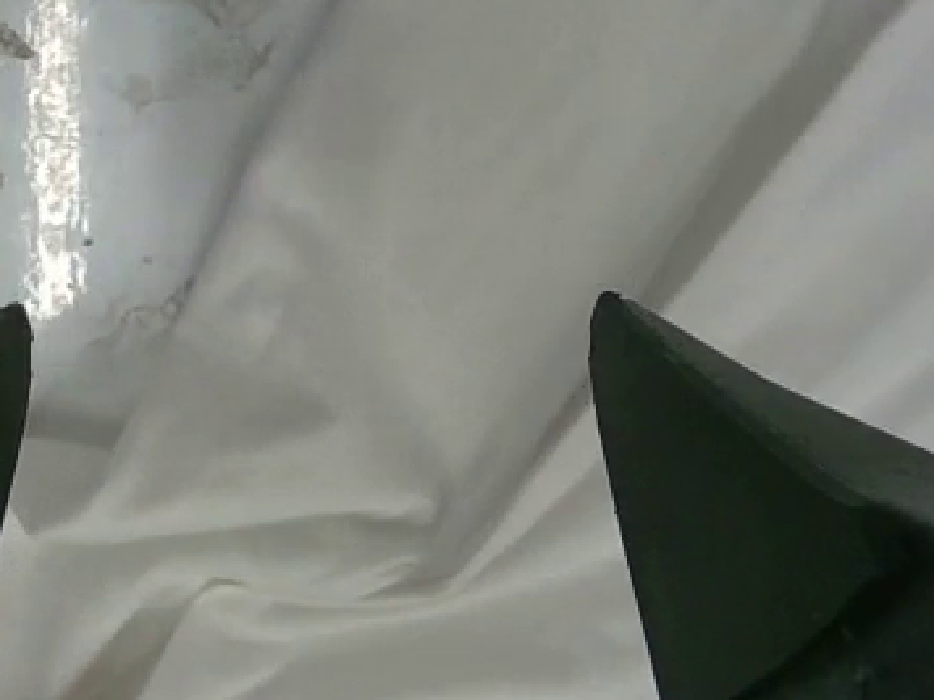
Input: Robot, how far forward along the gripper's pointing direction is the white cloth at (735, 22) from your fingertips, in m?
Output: The approach depth from the fingertips to the white cloth at (735, 22) is about 0.109 m.
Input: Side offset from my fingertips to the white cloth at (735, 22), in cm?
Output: Taken left-right from the claw, the white cloth at (735, 22) is located 10.2 cm right.
